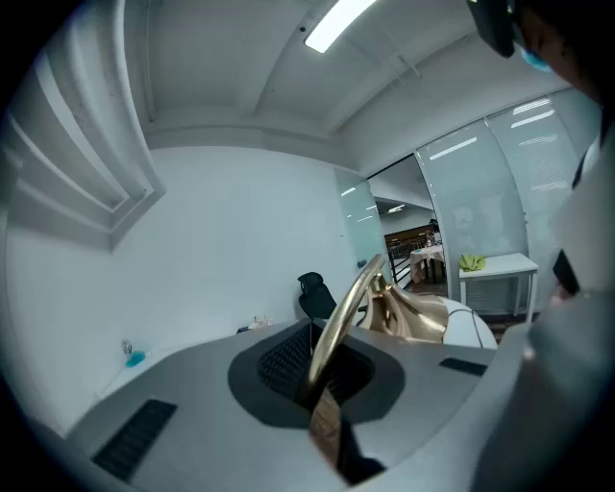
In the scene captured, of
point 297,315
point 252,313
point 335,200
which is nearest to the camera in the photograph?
point 252,313

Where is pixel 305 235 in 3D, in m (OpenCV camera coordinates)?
(-0.033, -0.099, 1.507)

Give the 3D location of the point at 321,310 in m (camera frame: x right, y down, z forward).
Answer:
(0.115, 0.577, 1.208)

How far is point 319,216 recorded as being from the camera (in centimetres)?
165.0

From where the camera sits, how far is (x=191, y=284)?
3.016ft

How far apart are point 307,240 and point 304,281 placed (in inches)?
17.91

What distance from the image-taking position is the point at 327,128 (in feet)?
7.11

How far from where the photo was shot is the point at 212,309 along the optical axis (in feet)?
3.16

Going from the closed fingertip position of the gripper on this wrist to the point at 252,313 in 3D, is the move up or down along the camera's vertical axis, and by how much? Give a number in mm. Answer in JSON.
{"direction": "down", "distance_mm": 526}

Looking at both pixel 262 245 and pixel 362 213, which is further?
pixel 362 213

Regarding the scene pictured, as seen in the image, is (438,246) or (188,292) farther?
(438,246)

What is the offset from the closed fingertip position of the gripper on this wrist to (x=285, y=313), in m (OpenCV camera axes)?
(-0.215, 0.581, 1.151)

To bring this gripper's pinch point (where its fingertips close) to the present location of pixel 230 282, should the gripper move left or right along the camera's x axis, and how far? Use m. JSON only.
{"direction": "left", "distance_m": 0.641}

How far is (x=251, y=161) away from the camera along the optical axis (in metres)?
1.32

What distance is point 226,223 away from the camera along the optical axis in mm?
1132

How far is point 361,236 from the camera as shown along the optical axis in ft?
6.38

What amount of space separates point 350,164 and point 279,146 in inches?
50.45

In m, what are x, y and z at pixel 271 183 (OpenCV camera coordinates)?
(-0.380, -0.644, 1.405)

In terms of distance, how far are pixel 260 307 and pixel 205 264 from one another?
0.58m

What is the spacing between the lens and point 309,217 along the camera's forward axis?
1.58 metres

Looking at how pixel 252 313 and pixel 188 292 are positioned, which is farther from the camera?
pixel 252 313

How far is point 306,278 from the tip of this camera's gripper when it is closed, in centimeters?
115.9

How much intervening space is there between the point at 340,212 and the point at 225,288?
1550mm

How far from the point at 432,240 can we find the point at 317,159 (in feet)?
13.98

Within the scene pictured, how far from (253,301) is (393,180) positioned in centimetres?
416.0

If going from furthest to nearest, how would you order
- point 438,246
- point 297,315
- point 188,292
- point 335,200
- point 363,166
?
1. point 438,246
2. point 363,166
3. point 335,200
4. point 297,315
5. point 188,292

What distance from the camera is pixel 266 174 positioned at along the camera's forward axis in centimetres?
138.9
